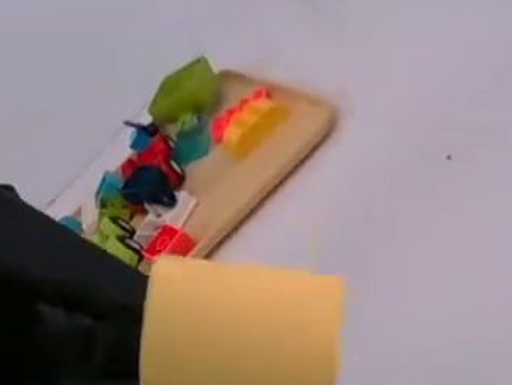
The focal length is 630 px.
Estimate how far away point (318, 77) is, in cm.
56.5
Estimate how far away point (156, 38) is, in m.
0.800
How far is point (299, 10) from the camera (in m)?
0.701
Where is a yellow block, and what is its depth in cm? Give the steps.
Position in the image: (237, 339)
Edges: (141, 356), (335, 378)
Size in the image = sqrt((335 - 141)**2 + (378 - 356)**2) = 195 px
Real size ~ 3.2 cm
Depth = focal length * real size / size in the image = 630 * 3.2 / 195 = 10.3 cm
